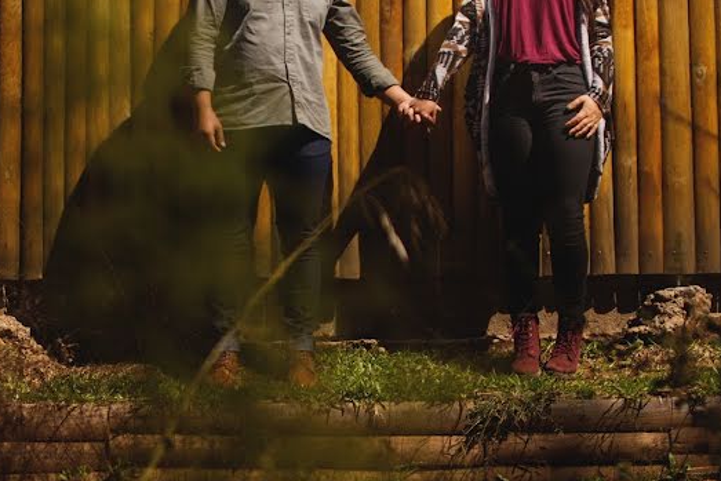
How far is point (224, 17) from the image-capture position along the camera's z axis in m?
4.02

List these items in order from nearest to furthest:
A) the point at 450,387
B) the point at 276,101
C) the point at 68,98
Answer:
the point at 68,98
the point at 450,387
the point at 276,101

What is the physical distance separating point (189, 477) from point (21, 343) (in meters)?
3.14

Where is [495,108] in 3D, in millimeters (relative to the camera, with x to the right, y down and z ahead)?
(573, -561, 4104)

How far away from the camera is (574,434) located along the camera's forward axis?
3110 millimetres

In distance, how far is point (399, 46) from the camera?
4.74m

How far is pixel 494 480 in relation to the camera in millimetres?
3085

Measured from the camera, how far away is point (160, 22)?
185 inches

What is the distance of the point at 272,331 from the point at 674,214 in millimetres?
2024

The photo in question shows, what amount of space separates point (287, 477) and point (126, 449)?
1.90 m

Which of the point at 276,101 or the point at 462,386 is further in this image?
the point at 276,101

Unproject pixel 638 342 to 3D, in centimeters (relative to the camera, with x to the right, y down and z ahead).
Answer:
(130, 48, 450)

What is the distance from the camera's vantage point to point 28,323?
4641 mm

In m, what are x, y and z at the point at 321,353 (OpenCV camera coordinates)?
(-0.16, 0.48, 4.15)

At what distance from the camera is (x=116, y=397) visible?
3.45 m

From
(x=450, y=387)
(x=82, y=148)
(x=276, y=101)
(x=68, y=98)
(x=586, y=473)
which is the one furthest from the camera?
(x=82, y=148)

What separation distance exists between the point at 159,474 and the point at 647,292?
315 cm

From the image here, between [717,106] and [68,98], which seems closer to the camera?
[68,98]

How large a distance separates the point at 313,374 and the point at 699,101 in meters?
2.80

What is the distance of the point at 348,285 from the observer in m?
4.72

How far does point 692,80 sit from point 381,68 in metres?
1.67

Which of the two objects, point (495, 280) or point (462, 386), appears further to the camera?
point (495, 280)

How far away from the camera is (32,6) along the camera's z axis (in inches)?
185
